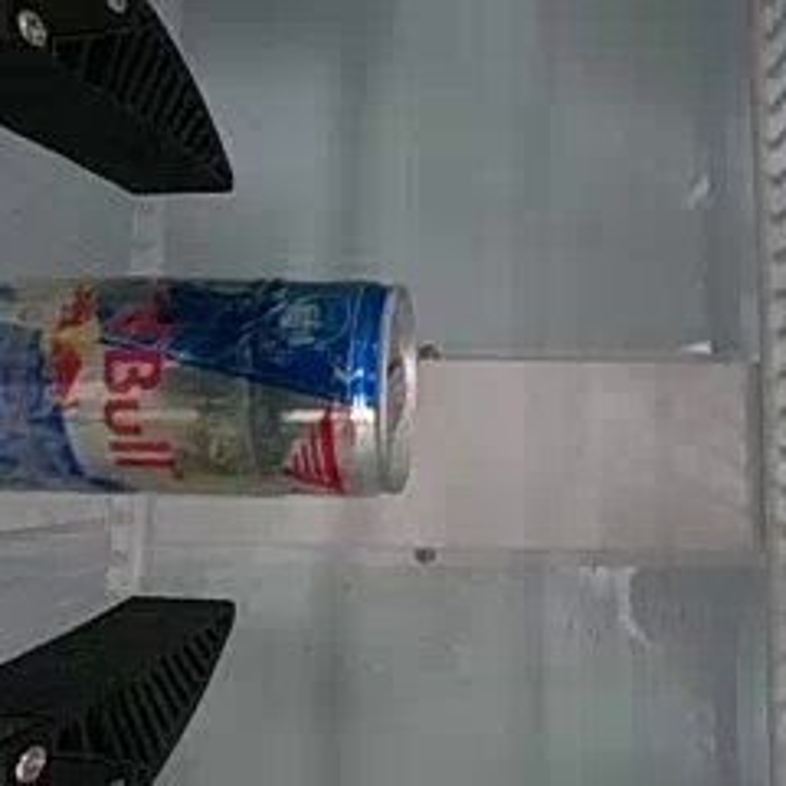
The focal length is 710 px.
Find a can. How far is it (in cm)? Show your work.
Location: (234, 388)
Endpoints: (157, 489), (161, 279)
Apparent size = sqrt((161 - 157)**2 + (489 - 279)**2) = 210 px
Real size ~ 4.7 cm
Depth = focal length * real size / apparent size = 710 * 4.7 / 210 = 15.9 cm
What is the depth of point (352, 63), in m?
0.34
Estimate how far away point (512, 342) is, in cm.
32.4
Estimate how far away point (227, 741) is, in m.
0.31
